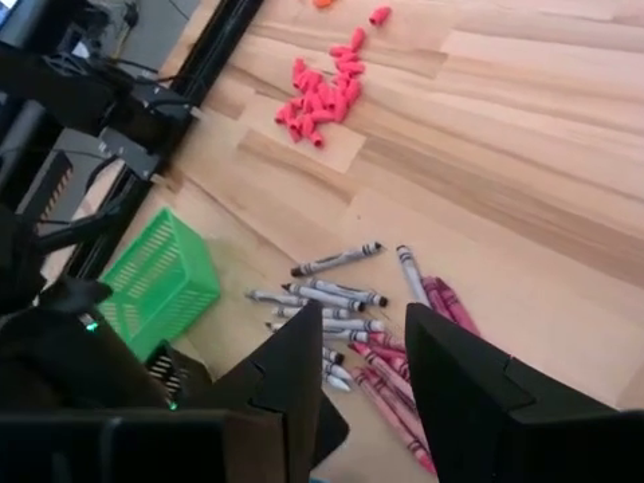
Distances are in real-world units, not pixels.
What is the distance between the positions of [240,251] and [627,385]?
1.143 feet

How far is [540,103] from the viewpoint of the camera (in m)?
0.320

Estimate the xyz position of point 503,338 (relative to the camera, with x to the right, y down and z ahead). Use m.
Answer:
(0.119, 0.064, 0.281)

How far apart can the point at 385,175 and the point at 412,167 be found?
2.5 cm

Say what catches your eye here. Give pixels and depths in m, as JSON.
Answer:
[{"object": "table", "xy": [572, 148], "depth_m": 0.295}]

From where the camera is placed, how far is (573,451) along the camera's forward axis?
45 millimetres

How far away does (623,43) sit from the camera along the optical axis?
0.977ft

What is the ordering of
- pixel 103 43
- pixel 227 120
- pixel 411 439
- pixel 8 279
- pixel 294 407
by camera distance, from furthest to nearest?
1. pixel 103 43
2. pixel 227 120
3. pixel 411 439
4. pixel 8 279
5. pixel 294 407

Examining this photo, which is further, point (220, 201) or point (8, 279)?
point (220, 201)

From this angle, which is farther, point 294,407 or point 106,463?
point 294,407

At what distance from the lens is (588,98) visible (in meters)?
0.300

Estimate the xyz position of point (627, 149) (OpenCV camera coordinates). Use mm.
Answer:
(196, -59, 274)

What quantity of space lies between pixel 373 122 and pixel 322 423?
0.940 ft

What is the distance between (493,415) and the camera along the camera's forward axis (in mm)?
62

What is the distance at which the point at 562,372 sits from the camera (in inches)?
10.07

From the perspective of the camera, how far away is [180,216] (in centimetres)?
55.4

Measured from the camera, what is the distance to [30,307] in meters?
0.205

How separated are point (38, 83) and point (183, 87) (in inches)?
7.84
